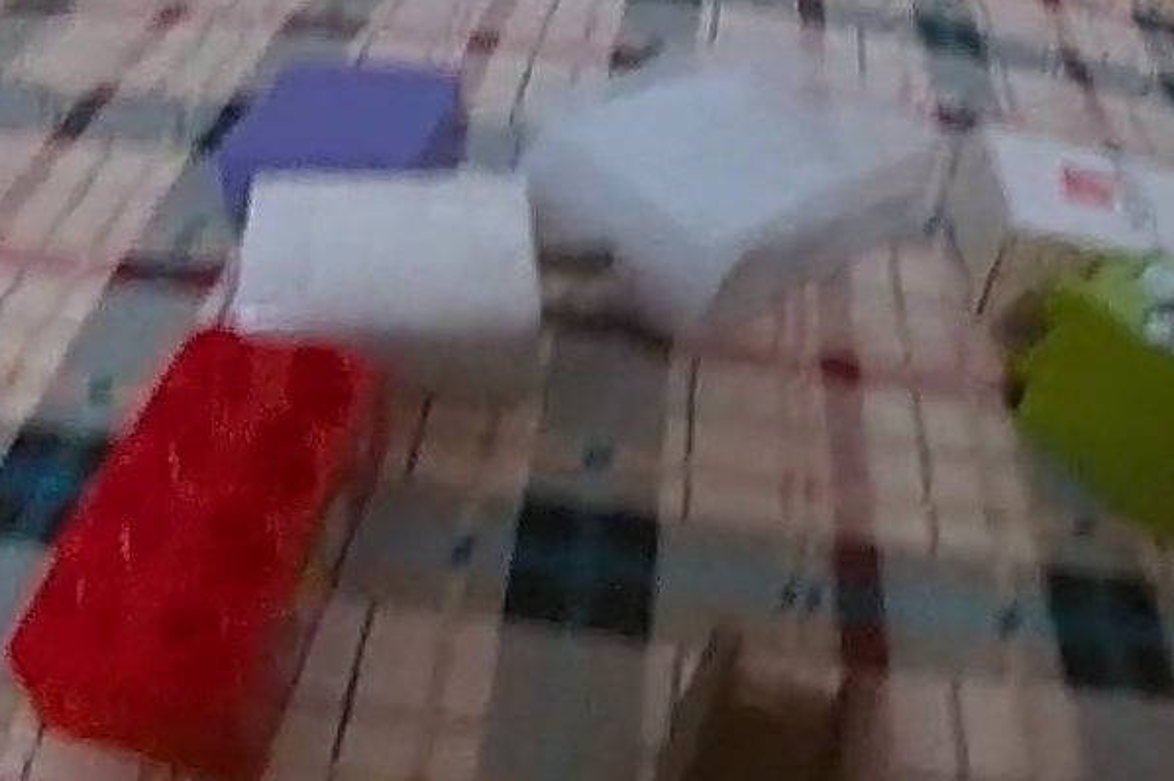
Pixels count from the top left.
**narrower than 1 in, the white block seen at (419,271)? Answer yes or no.**
no

**Between the white block seen at (419,271) and the red block seen at (167,624), which is further from where the shot was taken? Reply in plain English.**
The white block.

